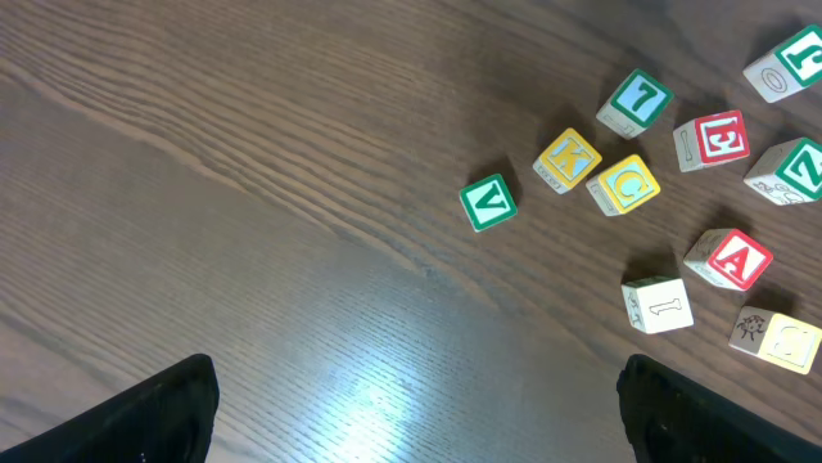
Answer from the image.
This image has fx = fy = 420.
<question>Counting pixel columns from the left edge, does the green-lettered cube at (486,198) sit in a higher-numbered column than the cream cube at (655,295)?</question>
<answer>No.</answer>
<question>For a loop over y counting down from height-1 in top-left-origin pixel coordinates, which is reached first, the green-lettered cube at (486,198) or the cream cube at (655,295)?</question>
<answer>The cream cube.</answer>
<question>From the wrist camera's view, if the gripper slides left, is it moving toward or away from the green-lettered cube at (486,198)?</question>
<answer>Away from.</answer>
